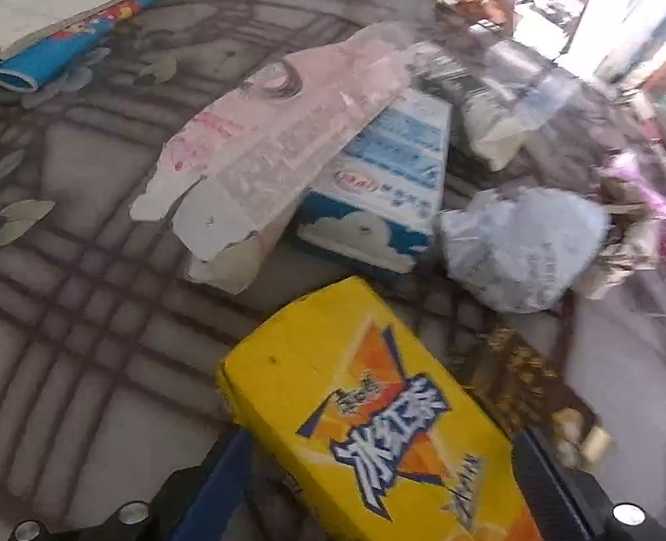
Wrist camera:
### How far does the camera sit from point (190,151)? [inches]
Roughly 4.8 inches.

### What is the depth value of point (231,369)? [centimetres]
It's 11.3 centimetres away.

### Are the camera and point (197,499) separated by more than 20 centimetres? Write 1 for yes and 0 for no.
0

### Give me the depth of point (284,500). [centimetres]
About 12.0 centimetres from the camera.

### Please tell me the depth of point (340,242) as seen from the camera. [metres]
Point (340,242) sits about 0.162 metres away.

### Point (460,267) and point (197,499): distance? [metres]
My estimate is 0.134 metres.

